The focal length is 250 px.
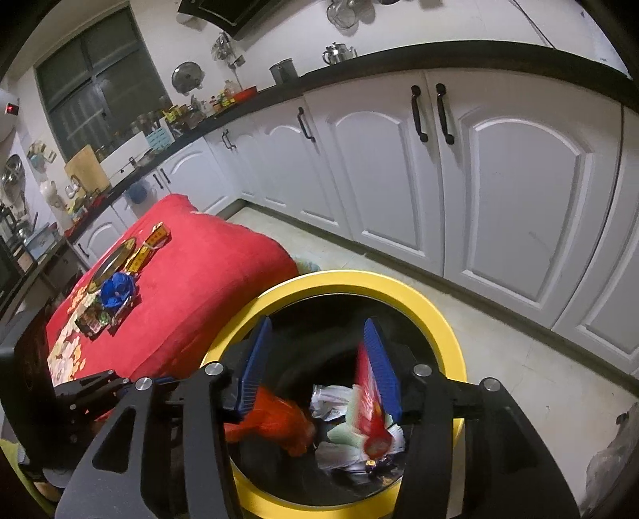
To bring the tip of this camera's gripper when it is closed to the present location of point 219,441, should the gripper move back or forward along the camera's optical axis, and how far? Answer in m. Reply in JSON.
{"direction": "back", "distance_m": 0.084}

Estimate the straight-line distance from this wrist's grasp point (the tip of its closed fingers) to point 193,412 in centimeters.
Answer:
8.5

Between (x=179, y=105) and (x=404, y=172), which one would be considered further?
(x=179, y=105)

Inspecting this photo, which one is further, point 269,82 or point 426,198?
point 269,82

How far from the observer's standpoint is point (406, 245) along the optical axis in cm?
75.2

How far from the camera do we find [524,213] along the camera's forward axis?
358 mm

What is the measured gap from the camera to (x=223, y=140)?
124.1cm

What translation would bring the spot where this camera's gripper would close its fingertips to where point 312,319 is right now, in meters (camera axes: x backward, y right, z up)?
(-0.184, -0.008, -0.039)

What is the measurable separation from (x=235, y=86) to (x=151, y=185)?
101.1 cm

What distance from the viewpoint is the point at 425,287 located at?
789 millimetres

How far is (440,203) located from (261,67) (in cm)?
163.3

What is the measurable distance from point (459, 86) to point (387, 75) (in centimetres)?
15.9

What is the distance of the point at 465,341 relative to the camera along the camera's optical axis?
1.981ft

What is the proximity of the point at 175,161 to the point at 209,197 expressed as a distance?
0.389m

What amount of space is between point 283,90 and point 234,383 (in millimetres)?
808

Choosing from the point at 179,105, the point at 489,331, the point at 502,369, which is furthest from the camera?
the point at 179,105

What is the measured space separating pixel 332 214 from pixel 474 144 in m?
0.663

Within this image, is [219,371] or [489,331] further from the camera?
[489,331]

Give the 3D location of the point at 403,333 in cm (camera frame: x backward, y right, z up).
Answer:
(-24.3, 9.2, -7.6)

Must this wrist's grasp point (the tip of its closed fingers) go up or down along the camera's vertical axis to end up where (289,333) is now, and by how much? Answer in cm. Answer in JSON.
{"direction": "down", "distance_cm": 5.8}

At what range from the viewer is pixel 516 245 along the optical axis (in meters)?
0.416

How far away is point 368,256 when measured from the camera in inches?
39.92

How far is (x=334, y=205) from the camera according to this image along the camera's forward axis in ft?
2.990

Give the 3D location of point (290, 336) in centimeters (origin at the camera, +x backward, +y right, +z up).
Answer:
(-31.8, -3.6, -10.0)

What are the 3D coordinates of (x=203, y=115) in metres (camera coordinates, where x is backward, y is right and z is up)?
(-1.716, -1.016, 1.298)

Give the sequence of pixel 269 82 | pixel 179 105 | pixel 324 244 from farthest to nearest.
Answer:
pixel 179 105
pixel 269 82
pixel 324 244

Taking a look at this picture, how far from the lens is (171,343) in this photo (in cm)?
22.9
